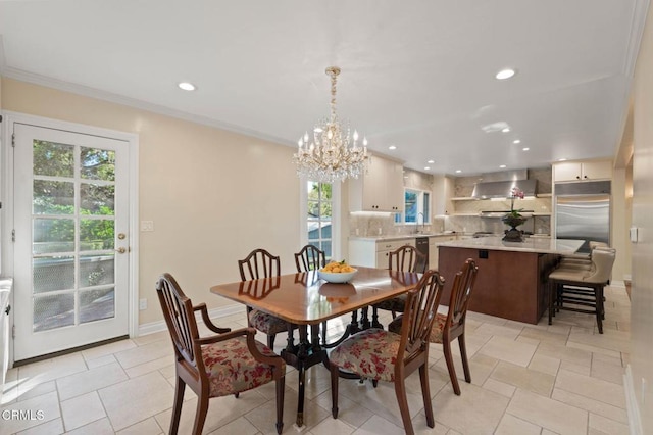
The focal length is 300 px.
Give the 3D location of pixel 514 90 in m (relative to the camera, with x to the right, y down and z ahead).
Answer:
(1.70, -1.14, 2.73)

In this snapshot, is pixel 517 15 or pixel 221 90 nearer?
pixel 517 15

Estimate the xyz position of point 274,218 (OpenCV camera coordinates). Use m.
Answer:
(-0.73, 0.01, 4.31)

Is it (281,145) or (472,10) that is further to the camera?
(281,145)

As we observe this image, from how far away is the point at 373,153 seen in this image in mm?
5367

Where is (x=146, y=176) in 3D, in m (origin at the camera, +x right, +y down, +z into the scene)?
(-1.88, -0.43, 3.16)

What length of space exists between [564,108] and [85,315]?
520cm

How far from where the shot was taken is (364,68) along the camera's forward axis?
7.76ft

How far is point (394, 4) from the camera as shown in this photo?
5.50 ft

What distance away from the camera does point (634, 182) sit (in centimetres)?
221

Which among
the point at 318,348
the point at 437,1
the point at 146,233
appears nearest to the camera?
the point at 437,1

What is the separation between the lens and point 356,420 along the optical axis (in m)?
1.84

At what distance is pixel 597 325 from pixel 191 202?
478 cm

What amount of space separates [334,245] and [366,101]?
9.25 feet

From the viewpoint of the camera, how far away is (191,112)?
11.0 feet

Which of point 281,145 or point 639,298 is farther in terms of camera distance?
point 281,145

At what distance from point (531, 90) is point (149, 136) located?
3.75m

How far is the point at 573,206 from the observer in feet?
18.9

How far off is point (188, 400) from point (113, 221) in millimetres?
1924

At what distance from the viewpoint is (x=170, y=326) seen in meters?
1.60

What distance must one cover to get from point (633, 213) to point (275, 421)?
2853 mm

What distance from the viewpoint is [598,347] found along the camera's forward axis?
286 centimetres

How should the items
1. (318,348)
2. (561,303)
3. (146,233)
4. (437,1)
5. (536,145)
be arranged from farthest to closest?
(536,145)
(561,303)
(146,233)
(318,348)
(437,1)
